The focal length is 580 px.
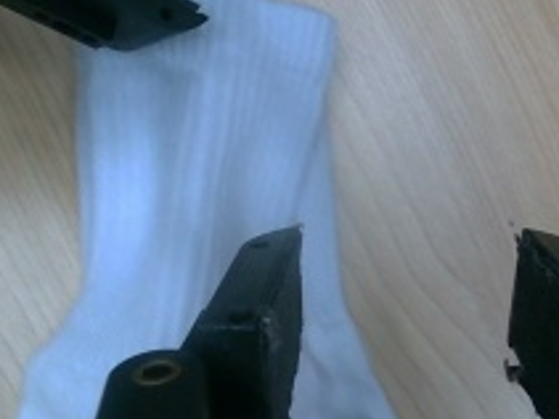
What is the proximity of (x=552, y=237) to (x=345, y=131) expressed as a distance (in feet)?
0.305

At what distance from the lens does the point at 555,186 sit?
17.9 centimetres

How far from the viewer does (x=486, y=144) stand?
0.181 metres

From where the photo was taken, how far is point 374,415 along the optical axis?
15.8 cm

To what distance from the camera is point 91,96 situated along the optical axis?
0.175m

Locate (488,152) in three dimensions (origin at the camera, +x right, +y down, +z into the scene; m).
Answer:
(0.067, -0.018, 0.180)

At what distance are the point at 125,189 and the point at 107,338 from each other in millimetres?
41

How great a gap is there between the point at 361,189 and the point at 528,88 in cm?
6.8

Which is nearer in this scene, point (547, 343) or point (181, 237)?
point (547, 343)

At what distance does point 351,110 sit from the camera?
0.592ft

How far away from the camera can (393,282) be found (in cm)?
16.9

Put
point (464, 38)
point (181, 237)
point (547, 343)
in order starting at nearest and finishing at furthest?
1. point (547, 343)
2. point (181, 237)
3. point (464, 38)

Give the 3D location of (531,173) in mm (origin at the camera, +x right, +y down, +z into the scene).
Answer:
(82, -12, 179)

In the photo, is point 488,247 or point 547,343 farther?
point 488,247

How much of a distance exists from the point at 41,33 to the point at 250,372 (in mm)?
143

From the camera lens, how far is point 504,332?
6.60 inches

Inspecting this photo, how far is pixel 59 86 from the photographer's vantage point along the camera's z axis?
177mm

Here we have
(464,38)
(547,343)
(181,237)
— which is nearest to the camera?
(547,343)

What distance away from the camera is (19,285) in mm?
164

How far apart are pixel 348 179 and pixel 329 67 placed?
3.5cm

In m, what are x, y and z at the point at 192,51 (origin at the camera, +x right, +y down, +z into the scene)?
(-0.025, -0.046, 0.177)

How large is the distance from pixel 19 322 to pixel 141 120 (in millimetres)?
65
